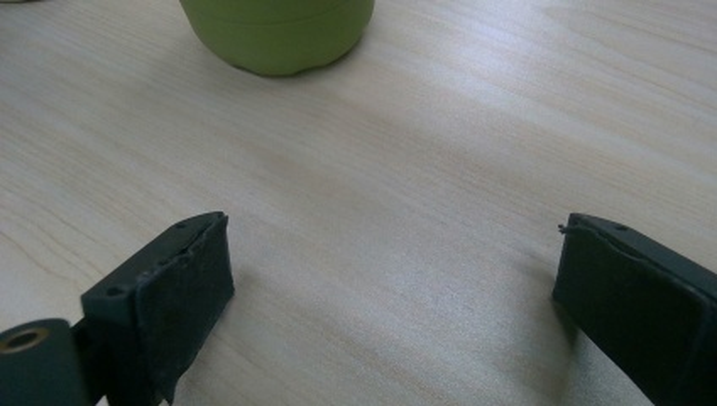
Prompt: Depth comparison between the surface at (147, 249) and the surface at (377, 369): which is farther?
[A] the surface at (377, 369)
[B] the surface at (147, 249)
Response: [A]

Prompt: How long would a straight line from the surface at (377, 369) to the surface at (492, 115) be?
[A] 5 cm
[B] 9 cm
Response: [B]

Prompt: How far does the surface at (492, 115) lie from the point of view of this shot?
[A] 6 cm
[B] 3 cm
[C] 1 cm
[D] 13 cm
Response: [D]

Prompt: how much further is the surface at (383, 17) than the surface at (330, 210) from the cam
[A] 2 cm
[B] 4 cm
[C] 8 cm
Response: [B]

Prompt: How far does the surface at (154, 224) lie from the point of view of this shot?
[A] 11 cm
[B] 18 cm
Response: [A]

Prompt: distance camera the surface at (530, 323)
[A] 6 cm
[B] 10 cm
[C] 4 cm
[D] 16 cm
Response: [B]

